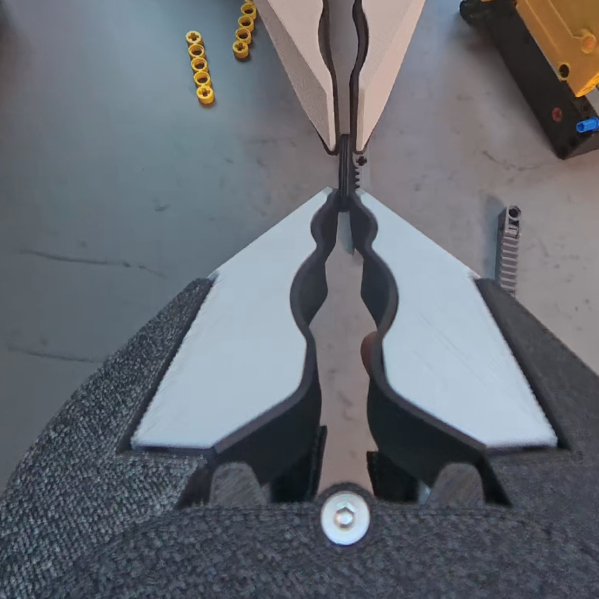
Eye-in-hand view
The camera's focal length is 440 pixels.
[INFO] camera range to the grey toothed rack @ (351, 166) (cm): 15.7
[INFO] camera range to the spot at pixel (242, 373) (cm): 7.8
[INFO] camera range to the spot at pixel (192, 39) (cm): 20.4
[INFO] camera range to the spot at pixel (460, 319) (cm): 8.3
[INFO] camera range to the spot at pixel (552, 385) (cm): 7.0
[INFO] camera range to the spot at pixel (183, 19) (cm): 20.8
